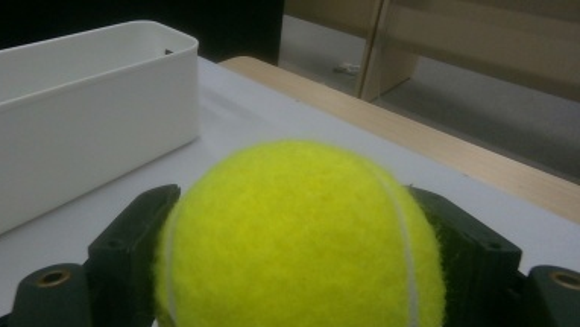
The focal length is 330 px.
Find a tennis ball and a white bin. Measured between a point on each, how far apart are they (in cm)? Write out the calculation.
Tennis ball: at (296, 273), depth ≈ 5.0 cm
White bin: at (63, 110), depth ≈ 22.3 cm
Offset across the image ≈ 15.2 cm
Depth offset = 22.3 - 5.0 = 17.3 cm
Total distance = √(offset across the image² + depth offset²) = √(15.2² + 17.3²) = 23.0 cm
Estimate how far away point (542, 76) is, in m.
1.23
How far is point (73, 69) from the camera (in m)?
0.30
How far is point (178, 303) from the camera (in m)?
0.06
